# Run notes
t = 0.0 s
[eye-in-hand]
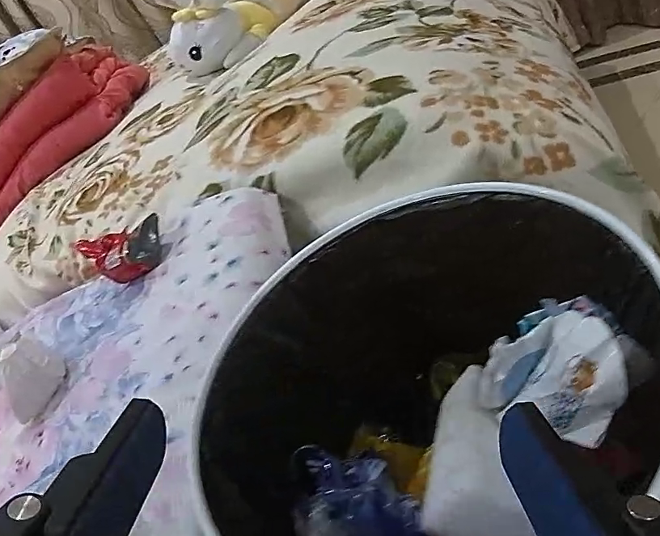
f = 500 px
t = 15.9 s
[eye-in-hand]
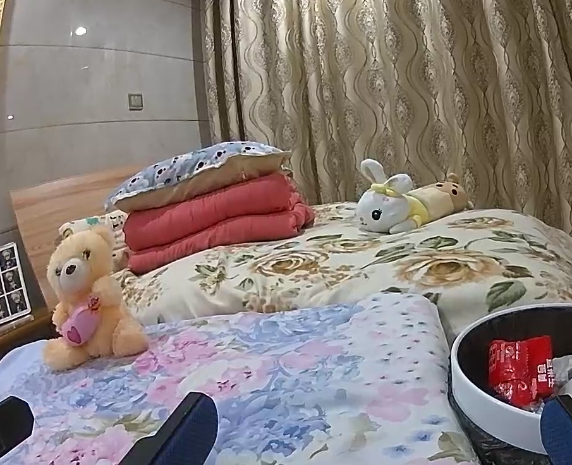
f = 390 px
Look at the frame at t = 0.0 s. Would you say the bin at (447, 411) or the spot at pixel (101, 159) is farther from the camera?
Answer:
the spot at pixel (101, 159)
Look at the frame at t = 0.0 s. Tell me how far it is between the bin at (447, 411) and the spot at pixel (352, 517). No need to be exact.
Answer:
63mm
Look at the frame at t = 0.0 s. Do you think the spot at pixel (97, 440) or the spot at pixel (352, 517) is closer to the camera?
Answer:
the spot at pixel (352, 517)
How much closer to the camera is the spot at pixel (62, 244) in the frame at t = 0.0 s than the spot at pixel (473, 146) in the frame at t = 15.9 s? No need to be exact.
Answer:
819mm
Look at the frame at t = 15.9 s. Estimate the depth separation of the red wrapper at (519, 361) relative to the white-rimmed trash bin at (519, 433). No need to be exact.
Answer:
81mm
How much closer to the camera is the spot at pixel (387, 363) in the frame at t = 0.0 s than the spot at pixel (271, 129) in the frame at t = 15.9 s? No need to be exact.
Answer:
1700mm
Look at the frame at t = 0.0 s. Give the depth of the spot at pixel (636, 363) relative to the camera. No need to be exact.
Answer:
144mm
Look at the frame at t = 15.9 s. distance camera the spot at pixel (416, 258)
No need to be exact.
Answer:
642mm
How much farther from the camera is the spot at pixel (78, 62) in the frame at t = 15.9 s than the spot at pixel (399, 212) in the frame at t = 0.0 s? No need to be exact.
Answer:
1279mm
